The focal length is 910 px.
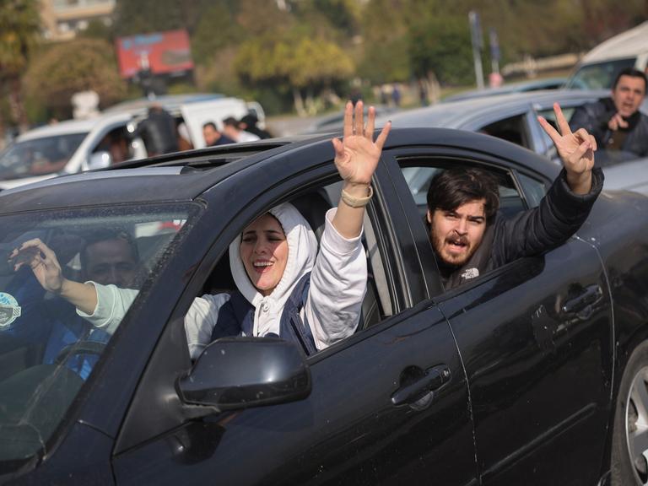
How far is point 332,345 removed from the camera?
2.47m

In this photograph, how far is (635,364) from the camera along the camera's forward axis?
135 inches

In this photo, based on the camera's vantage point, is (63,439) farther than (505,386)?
No

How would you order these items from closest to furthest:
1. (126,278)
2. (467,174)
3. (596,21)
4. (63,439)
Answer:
1. (63,439)
2. (126,278)
3. (467,174)
4. (596,21)

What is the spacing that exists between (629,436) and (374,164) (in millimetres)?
1619

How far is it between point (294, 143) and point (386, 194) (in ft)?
1.10

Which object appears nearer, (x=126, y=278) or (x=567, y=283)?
(x=126, y=278)

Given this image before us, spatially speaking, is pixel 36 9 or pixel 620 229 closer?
pixel 620 229

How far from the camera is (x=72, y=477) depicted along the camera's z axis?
186cm

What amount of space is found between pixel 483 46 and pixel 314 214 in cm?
5397

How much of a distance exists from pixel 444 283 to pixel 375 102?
64.3 metres

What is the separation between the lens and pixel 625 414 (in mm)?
3361

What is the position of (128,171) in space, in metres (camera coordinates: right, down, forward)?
(-0.62, -0.23, 2.88)

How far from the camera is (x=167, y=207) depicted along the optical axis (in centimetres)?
242

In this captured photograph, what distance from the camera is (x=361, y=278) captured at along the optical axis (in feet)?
8.49

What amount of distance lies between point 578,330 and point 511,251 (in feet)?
1.17

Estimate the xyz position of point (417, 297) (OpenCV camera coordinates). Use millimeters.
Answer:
(284, 166, 2764)

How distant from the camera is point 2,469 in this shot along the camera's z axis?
1883mm

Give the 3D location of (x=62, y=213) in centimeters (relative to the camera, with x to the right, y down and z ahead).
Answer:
(-75, -9, 259)

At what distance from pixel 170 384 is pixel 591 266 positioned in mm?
1784

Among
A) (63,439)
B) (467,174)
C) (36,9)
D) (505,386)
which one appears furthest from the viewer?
(36,9)

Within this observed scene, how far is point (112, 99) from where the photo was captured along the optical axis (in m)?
72.0

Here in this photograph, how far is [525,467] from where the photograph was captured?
2824 mm
